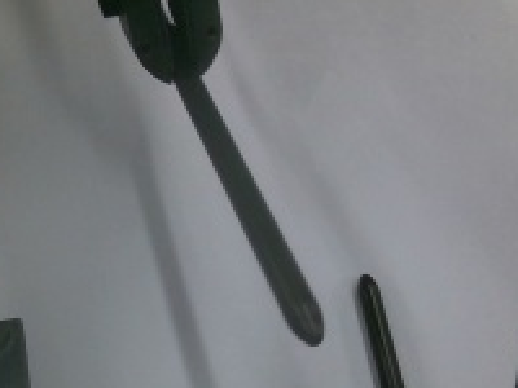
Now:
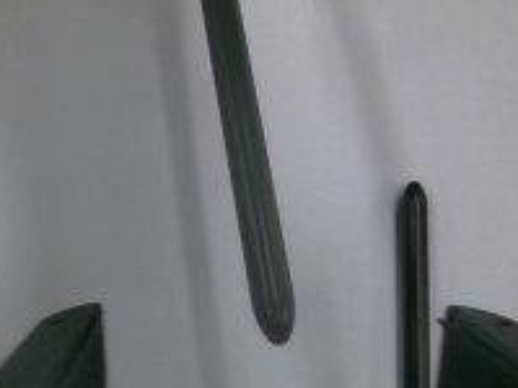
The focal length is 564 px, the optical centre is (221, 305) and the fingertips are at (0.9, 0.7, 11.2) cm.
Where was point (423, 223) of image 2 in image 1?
[381, 304]
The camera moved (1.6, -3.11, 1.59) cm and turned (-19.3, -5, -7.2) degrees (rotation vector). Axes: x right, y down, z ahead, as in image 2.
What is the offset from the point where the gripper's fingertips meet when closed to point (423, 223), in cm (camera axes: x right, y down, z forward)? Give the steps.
Match in image 1: (381, 304)
Lens distortion: small
Corrected for the turn = (381, 304) rotated by (19.3, 5, 7.2) degrees = (458, 130)
Parallax in y = 130 − 223 = -93 px
Pixels from centre = 130 − 305 = -175 px
Depth = (focal length × move down − pixels from centre × move ahead) / parallax = (564 × (-3.11) − (-175) × 1.59) / (-93) = (-1754.04 − (-278.25)) / (-93) = -1475.79 / (-93) = 15.9 cm
Right of the camera = (x − centre x) × depth / focal length = (423 − 221) × 15.9 / 564 = 5.7 cm
Down from the camera = (y − centre y) × depth / focal length = (223 − 305) × 15.9 / 564 = -2.3 cm
From the fingertips = (right, down, depth) − fingertips = (5.7, -2.3, 15.9) − (0.9, 0.7, 11.2) = (4.8, -3.0, 4.7) cm
Is that point where the fingertips would close? no
